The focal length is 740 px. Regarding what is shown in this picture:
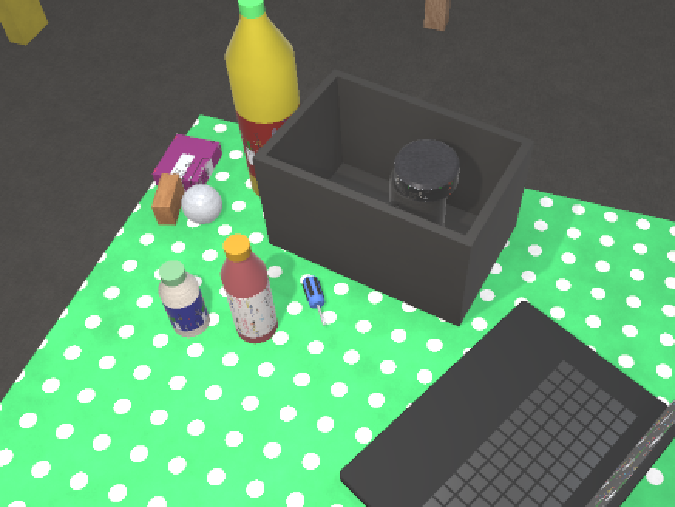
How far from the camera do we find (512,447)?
0.846 metres

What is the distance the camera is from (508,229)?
1.025m

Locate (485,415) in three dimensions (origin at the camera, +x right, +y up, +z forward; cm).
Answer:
(17.8, -19.5, 87.5)

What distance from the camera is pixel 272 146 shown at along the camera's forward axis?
95.1cm

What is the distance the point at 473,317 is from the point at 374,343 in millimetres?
138

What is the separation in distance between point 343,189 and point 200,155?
338mm

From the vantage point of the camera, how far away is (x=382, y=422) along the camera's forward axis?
89.0 cm

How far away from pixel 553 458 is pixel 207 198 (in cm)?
58.0

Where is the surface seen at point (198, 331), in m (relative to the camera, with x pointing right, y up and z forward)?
(-0.179, -0.101, 0.978)

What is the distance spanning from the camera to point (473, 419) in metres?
0.872

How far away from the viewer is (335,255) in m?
1.002

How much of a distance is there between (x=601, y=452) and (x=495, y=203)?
0.319 meters

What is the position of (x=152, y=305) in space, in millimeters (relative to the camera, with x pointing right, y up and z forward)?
(-246, -70, 1017)

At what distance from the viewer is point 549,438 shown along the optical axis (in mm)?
850

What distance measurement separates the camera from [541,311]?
0.975 metres

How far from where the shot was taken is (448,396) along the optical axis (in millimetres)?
893
